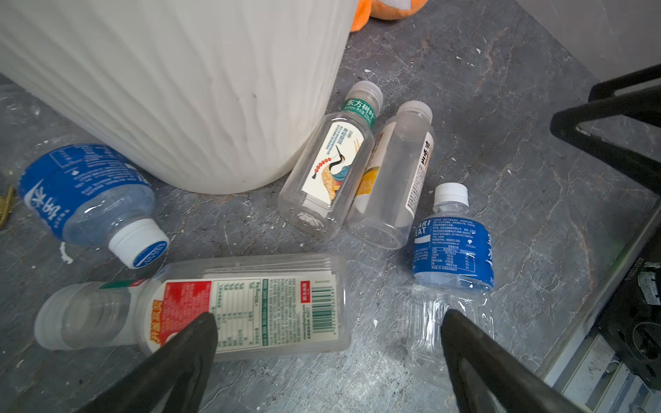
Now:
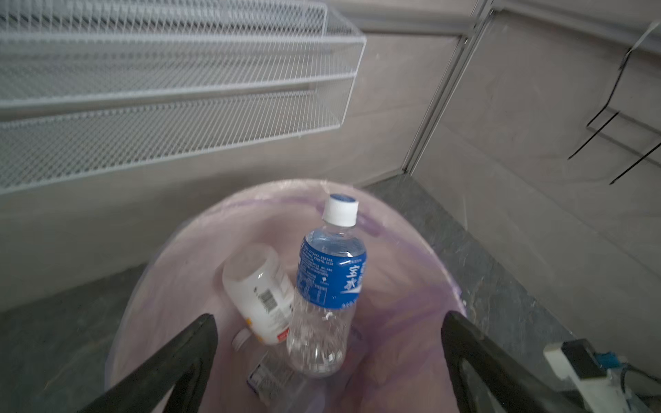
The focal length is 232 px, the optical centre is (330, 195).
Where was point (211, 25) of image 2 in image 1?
out of view
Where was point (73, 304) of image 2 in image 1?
out of view
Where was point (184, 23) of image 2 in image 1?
out of view
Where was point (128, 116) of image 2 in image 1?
out of view
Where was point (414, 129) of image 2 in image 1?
out of view
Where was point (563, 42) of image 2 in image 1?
out of view
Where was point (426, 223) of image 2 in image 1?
out of view
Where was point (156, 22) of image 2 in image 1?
out of view
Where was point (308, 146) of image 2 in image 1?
out of view
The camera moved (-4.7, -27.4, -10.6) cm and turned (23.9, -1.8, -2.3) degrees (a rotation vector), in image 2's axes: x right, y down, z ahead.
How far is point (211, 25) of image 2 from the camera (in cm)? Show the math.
Same point in image 1: out of view, so can't triangulate
Depth by eye: about 29.8 cm
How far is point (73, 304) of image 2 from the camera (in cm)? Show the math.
Same point in image 1: out of view, so can't triangulate
Depth by eye: about 41.1 cm
